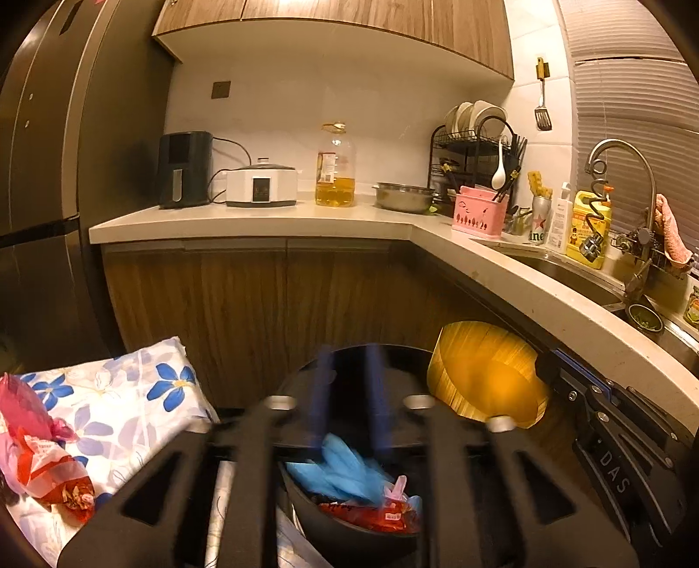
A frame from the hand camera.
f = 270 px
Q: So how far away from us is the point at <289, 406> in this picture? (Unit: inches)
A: I'd say 3.1 inches.
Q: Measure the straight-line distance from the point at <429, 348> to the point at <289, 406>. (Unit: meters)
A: 0.642 meters or so.
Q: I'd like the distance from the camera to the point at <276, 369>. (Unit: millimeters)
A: About 835 millimeters.
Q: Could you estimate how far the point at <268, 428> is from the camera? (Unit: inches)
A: It's about 2.7 inches away.
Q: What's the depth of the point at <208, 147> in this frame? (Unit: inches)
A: Approximately 33.9 inches.
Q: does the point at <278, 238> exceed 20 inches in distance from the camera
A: yes
